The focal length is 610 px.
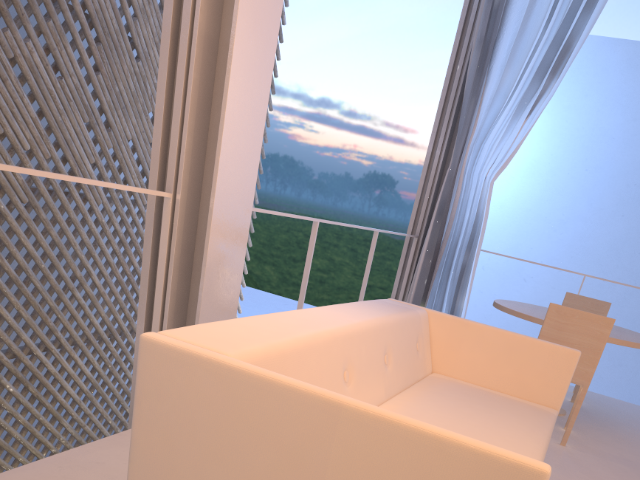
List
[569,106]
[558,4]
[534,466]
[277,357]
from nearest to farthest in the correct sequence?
[534,466]
[277,357]
[558,4]
[569,106]

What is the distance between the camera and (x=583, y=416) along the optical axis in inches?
90.0

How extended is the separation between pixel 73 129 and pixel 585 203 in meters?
7.01

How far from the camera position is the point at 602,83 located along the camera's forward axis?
8606mm

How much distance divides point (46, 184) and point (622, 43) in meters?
7.52

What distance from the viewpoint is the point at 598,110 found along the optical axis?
8.60m

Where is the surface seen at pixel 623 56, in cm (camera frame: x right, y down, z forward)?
(364, -204, 854)

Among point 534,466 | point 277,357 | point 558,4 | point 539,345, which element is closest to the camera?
point 534,466

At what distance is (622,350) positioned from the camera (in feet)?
26.9

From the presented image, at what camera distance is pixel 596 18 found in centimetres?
283

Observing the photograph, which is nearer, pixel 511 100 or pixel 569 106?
pixel 511 100

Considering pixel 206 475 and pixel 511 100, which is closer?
pixel 206 475

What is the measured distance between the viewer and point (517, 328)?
877cm

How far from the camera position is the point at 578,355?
142 centimetres

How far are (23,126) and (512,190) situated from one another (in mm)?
7115

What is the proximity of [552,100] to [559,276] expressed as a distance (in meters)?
2.15

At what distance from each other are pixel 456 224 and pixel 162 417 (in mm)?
2414

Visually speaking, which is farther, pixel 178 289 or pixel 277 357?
pixel 178 289

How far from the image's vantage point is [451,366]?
1537 mm

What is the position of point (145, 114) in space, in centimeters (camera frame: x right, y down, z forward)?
(-95, -63, 382)

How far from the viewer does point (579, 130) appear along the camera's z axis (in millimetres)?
8670

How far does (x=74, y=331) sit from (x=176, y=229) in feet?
7.73

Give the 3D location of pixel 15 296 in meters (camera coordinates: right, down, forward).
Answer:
(-1.47, 0.27, 3.06)
